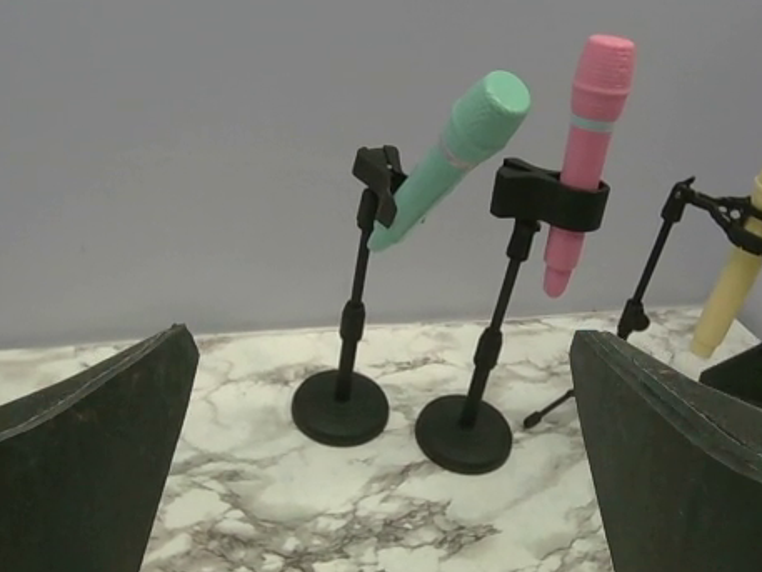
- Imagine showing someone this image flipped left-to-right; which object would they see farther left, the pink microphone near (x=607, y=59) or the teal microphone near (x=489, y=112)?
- The pink microphone.
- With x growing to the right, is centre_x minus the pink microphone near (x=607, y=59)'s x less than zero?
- Yes.
